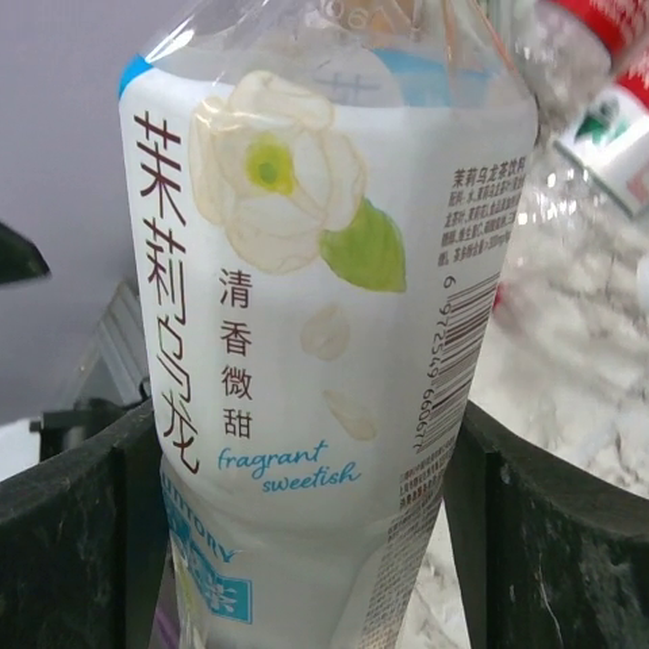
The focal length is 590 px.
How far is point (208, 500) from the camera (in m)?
0.097
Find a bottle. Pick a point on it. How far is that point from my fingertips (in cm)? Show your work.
Where the fingertips would meet: at (307, 401), depth ≈ 14.9 cm
Bottle: at (327, 115), depth ≈ 6.6 cm
Forward = object depth − fingertip depth = 6.6 − 14.9 = -8.3 cm
Right of the fingertips ≈ 0.6 cm
Down from the fingertips ≈ -4.2 cm
Straight-line distance = √(forward² + right² + down²) = √((-8.3)² + 0.6² + (-4.2)²) = 9.3 cm
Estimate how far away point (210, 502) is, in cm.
9.7
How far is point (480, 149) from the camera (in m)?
0.072
